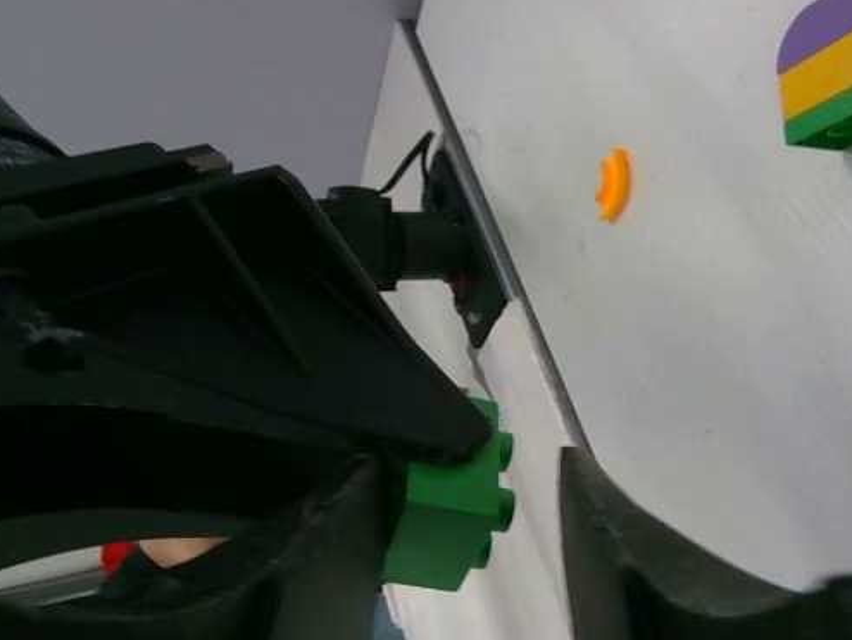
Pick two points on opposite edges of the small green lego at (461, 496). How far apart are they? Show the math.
True size ≈ 2.2 cm
Endpoints: (403, 483), (513, 508)
Size in pixels = sqrt((513 - 403)^2 + (508 - 483)^2) = 113 px
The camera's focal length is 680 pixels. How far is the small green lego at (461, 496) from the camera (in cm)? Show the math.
Distance = focal length * true size / size in pixels = 680 * 2.2 / 113 = 13.2 cm
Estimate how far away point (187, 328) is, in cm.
13.4
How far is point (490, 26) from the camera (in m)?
0.556
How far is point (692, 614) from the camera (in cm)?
4.2
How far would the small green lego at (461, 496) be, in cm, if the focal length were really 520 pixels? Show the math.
Distance = focal length * true size / size in pixels = 520 * 2.2 / 113 = 10.1 cm
